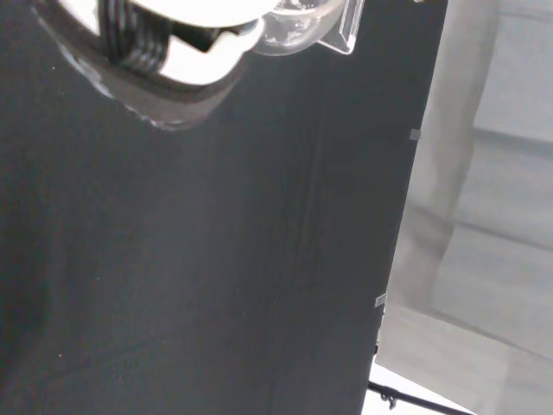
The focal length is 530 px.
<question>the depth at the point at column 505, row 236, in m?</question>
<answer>approx. 1.070 m</answer>
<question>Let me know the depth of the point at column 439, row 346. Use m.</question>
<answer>approx. 1.206 m</answer>
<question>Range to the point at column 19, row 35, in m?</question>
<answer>approx. 0.322 m</answer>
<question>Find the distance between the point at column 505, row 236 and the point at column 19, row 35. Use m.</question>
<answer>approx. 0.980 m</answer>
